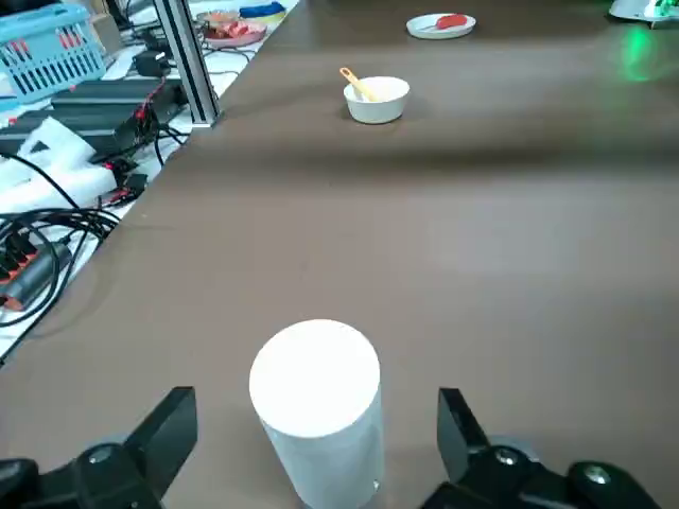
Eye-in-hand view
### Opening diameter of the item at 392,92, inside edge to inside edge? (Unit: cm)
10.3 centimetres

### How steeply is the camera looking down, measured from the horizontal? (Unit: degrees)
43°

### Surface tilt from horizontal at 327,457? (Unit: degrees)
90°

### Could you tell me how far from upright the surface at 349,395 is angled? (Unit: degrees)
86°

